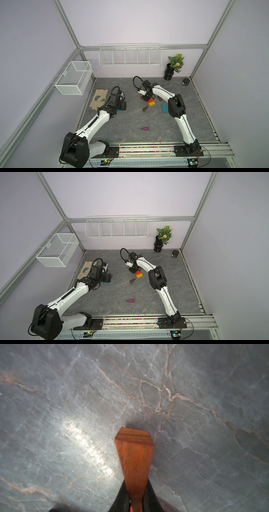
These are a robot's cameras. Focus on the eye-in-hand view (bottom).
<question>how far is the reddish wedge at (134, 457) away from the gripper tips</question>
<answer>The fingertips are 4.7 centimeters from the reddish wedge at (134, 457).</answer>
